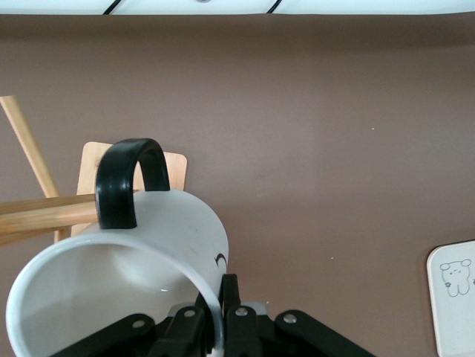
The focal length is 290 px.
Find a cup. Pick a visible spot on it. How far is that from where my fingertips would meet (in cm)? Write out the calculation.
Where the fingertips would meet: at (221, 290), depth ≈ 16.4 cm
Cup: at (156, 249), depth ≈ 11.6 cm
Forward = object depth - fingertip depth = 11.6 - 16.4 = -4.8 cm
Right of the fingertips ≈ -2.3 cm
Down from the fingertips ≈ -3.5 cm
Distance = sqrt(forward^2 + right^2 + down^2) = sqrt((-4.8)^2 + (-2.3)^2 + (-3.5)^2) = 6.4 cm
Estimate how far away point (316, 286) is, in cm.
48.6
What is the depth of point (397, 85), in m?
0.499
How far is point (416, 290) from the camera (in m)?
0.504
